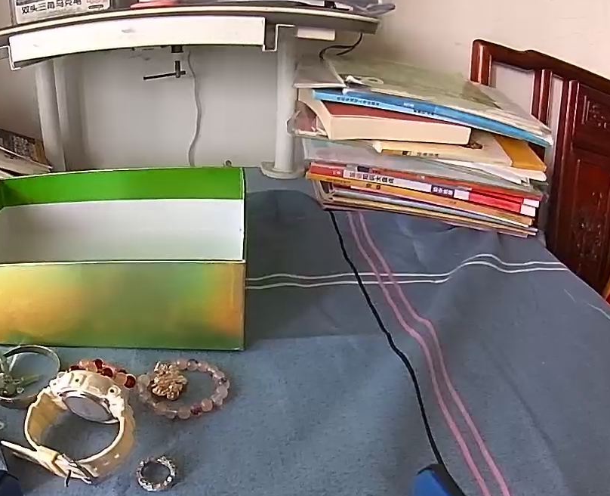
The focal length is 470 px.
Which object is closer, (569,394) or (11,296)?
(11,296)

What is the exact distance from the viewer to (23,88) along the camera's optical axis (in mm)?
621

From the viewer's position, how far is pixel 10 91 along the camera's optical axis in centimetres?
61.7

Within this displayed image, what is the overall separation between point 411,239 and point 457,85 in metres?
0.245

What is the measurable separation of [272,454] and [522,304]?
305mm

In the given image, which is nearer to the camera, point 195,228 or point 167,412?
point 167,412

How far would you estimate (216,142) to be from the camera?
733 mm

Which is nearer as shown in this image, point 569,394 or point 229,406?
point 229,406

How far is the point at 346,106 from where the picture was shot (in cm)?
50.4

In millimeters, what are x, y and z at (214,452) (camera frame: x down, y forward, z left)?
(116, 244, 50)

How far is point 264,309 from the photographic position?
377mm

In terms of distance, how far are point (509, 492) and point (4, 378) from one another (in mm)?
339

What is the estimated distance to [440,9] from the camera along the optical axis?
683 mm

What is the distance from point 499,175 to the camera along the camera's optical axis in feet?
1.729

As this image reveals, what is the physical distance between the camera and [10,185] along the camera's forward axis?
43.7cm

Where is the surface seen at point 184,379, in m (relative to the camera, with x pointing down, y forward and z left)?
(0.084, 0.282, 0.077)

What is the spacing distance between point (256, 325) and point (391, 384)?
0.114 meters

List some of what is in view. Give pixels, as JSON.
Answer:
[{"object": "pink bead bracelet", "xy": [186, 385]}]
